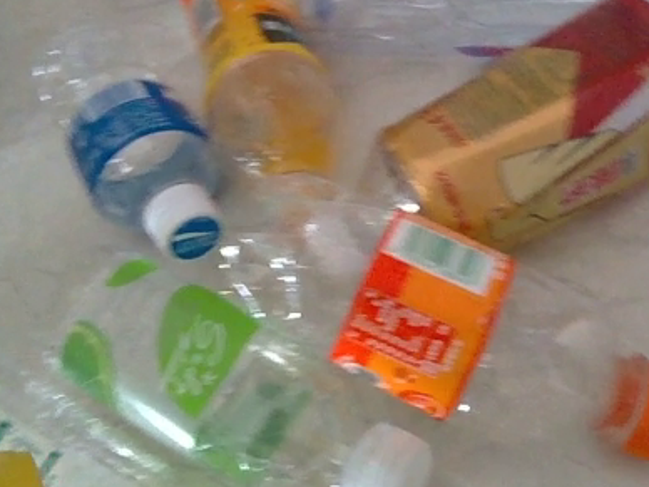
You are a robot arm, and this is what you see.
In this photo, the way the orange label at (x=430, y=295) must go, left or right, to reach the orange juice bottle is left.
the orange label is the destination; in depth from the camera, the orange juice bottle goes closer
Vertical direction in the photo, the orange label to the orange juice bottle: up.
